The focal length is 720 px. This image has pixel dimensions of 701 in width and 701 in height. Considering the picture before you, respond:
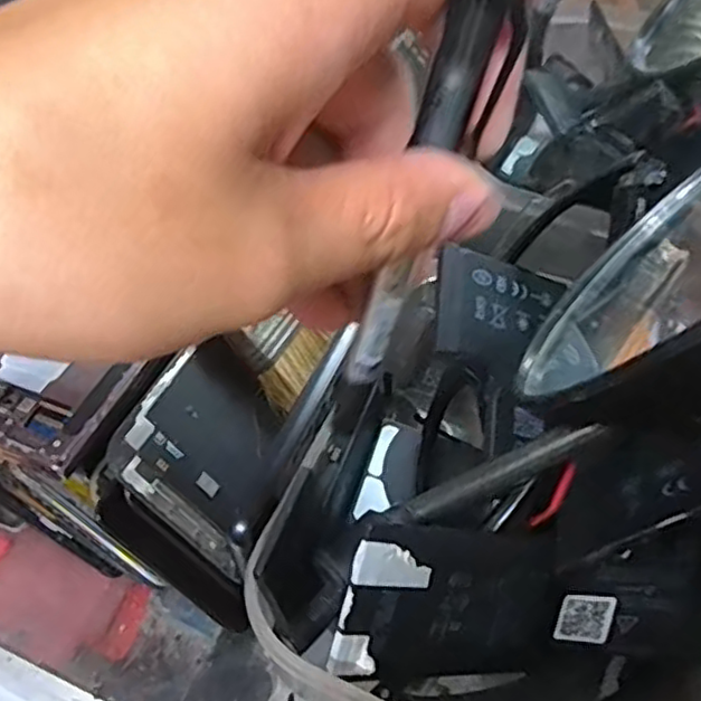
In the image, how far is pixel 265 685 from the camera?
0.800 feet

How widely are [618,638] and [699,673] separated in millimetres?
20

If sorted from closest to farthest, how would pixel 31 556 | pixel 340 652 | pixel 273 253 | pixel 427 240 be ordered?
pixel 273 253
pixel 427 240
pixel 340 652
pixel 31 556

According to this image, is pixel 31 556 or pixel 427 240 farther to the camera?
pixel 31 556

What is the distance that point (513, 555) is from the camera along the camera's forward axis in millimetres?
227

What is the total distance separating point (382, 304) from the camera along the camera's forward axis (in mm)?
192

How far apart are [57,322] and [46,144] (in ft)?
0.089

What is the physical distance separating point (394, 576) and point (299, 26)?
0.143 metres

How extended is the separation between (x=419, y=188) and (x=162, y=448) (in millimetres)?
136

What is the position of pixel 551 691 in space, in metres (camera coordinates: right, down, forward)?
(0.056, 0.096, 0.202)

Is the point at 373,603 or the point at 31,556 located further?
the point at 31,556

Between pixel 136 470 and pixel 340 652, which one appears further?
pixel 136 470

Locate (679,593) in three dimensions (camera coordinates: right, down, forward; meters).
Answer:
(0.089, 0.067, 0.204)

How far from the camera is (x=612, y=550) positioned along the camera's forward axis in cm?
20.9

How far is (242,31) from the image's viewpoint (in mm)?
114

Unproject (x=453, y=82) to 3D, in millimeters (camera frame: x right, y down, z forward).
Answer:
(20, -54, 158)

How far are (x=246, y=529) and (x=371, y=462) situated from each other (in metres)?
0.073

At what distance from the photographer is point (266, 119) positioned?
0.398ft

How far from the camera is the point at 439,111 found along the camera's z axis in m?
0.161

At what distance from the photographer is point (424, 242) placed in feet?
0.537

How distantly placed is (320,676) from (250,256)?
0.125 metres

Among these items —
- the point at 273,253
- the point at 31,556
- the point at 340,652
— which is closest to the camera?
the point at 273,253

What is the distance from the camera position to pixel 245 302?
0.433ft
